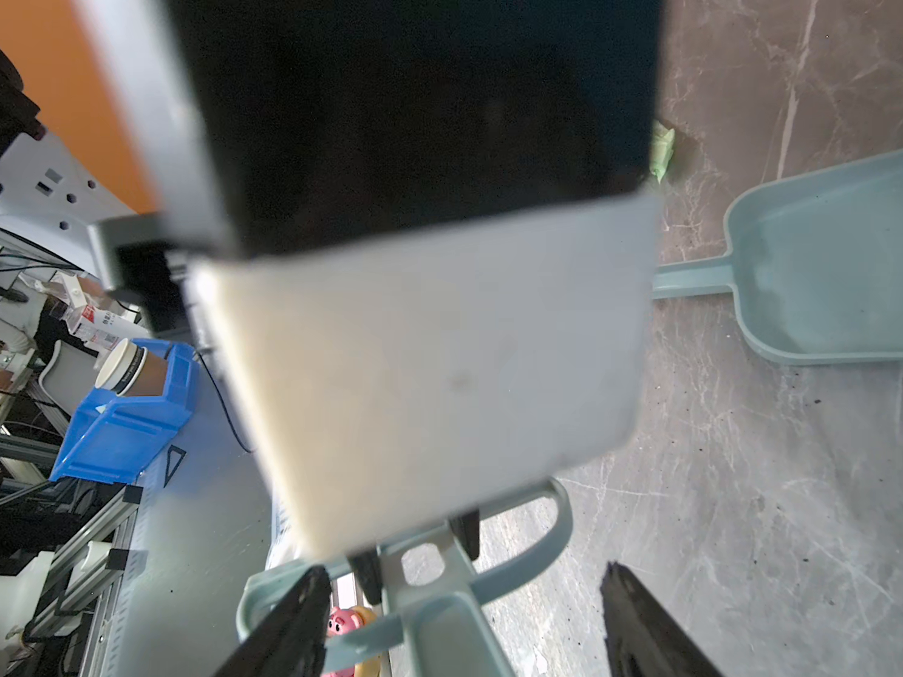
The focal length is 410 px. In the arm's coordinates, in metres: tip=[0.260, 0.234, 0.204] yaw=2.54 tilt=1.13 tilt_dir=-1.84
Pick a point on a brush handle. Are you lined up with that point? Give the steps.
Brush handle: pixel (458, 655)
Going straight down, the gripper lands at: (489, 589)
Offset right in the image ≈ -0.001 m
Offset up in the image ≈ -0.013 m
Image right, in the arm's axes = (cos(yaw), sin(yaw)) = (cos(2.54), sin(2.54)) = (-0.824, 0.566)
Image up, in the arm's axes = (-sin(yaw), cos(yaw)) = (-0.566, -0.824)
Move = offset right * image right + offset up * image up = -0.001 * (-0.824, 0.566) + (-0.013) * (-0.566, -0.824) = (0.008, 0.010) m
Target = tip + move = (0.260, 0.234) + (0.008, 0.010) = (0.268, 0.244) m
Length of the move = sqrt(0.008^2 + 0.010^2) = 0.013 m
Lined up (within 0.02 m)? 0.013 < 0.02, so yes
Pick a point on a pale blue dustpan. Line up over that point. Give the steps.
Pale blue dustpan: pixel (880, 252)
Going straight down, the gripper lands at: (489, 589)
Offset right in the image ≈ 0.165 m
Offset up in the image ≈ 0.162 m
Image right, in the arm's axes = (cos(yaw), sin(yaw)) = (cos(2.54), sin(2.54)) = (-0.824, 0.566)
Image up, in the arm's axes = (-sin(yaw), cos(yaw)) = (-0.566, -0.824)
Move = offset right * image right + offset up * image up = 0.165 * (-0.824, 0.566) + 0.162 * (-0.566, -0.824) = (-0.228, -0.040) m
Target = tip + move = (0.260, 0.234) + (-0.228, -0.040) = (0.032, 0.194) m
Length of the move = sqrt((-0.228)^2 + (-0.040)^2) = 0.231 m
Lined up to begin with (within 0.02 m)? 0.231 >= 0.02, so no
